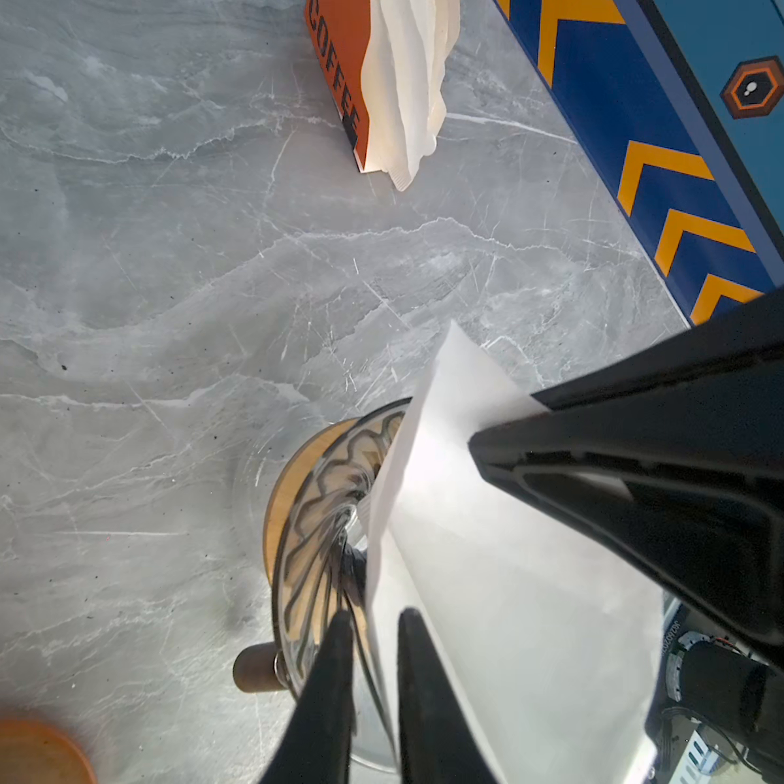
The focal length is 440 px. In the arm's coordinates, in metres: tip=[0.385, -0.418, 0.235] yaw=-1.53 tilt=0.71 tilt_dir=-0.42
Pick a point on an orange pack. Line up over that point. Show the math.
Orange pack: at (336, 73)
Spot straight below the gripper: (316, 578)
Error right in the image ≈ 0.043 m
Error up in the image ≈ 0.299 m
Image right, in the arm's axes = (cos(yaw), sin(yaw)) = (cos(-1.53), sin(-1.53)) = (0.041, -0.999)
Image up, in the arm's axes = (-sin(yaw), cos(yaw)) = (0.999, 0.041)
Move = error right × image right + error up × image up = 0.043 × (0.041, -0.999) + 0.299 × (0.999, 0.041) = (0.300, -0.031) m
Target = tip + move = (0.385, -0.418) + (0.300, -0.031) = (0.685, -0.449) m
Length of the move = √(0.300² + (-0.031)²) = 0.302 m
Already lined up (within 0.02 m)? 0.302 ≥ 0.02, so no
